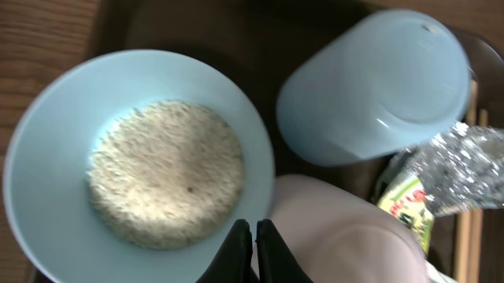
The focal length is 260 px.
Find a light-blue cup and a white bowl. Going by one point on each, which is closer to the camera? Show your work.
Light-blue cup: at (374, 86), depth ≈ 10.1 cm
White bowl: at (47, 196), depth ≈ 12.5 cm
Depths: 10.1 < 12.5
Closer: light-blue cup
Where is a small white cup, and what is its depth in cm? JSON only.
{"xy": [339, 231], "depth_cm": 11.0}
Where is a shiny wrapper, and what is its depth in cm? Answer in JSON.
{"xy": [437, 170], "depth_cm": 17.0}
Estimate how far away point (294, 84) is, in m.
0.16
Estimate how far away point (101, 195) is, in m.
0.15
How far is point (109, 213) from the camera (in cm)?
14.8
